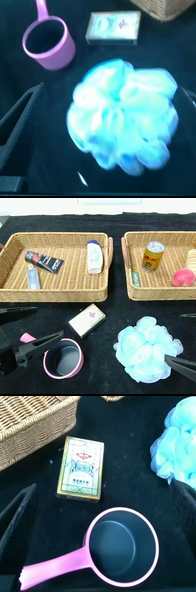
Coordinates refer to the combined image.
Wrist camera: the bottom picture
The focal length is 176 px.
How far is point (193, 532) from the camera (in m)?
0.091
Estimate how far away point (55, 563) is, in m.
0.172
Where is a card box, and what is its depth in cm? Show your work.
Position in the image: (81, 468)
Edge pixels: (61, 466), (101, 472)
Size in pixels = sqrt((101 - 61)^2 + (472 - 466)^2) = 40 px
Real size ≈ 6.0 cm
Depth = focal length * real size / size in pixels = 176 * 6.0 / 40 = 26.4 cm
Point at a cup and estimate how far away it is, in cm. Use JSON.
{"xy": [121, 545], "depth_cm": 24.9}
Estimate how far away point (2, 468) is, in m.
0.251
